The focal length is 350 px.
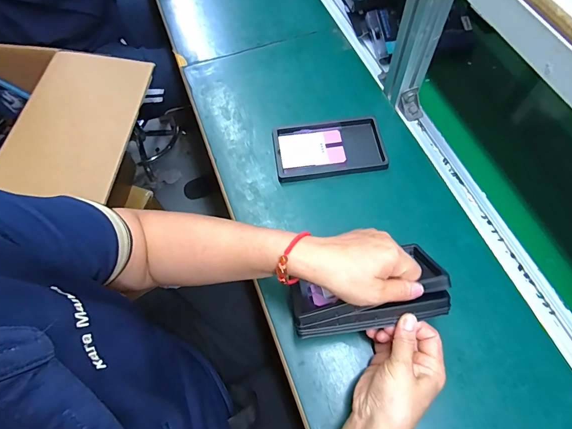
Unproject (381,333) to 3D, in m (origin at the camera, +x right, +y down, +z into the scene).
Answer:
(0.101, 0.125, 0.358)

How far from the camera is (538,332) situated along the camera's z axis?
1.299ft

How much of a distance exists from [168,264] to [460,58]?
1.901ft

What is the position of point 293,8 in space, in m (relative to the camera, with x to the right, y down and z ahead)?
(0.016, -0.401, 0.672)

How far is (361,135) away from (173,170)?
103.9cm

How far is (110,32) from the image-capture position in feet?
2.901

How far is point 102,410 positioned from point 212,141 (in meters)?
0.395

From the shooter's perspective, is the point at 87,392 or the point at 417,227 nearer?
the point at 87,392

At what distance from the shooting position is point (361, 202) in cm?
48.5

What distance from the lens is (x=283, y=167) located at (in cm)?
50.4

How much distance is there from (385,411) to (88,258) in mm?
287

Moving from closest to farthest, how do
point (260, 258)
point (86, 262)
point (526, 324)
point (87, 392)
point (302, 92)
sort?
1. point (87, 392)
2. point (86, 262)
3. point (260, 258)
4. point (526, 324)
5. point (302, 92)

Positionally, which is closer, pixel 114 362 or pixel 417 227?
pixel 114 362

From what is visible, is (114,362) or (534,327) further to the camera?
(534,327)

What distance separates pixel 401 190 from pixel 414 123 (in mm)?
125

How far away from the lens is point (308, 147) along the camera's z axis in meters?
0.516

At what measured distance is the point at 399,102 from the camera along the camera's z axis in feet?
1.755

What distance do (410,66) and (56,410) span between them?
52.0 centimetres

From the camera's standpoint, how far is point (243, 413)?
1.426ft

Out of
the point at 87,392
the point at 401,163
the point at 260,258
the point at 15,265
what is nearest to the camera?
the point at 87,392

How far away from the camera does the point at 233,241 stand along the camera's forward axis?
0.351m

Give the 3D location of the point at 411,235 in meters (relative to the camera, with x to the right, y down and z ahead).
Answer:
(0.169, 0.028, 0.454)

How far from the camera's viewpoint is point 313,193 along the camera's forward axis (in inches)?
19.32
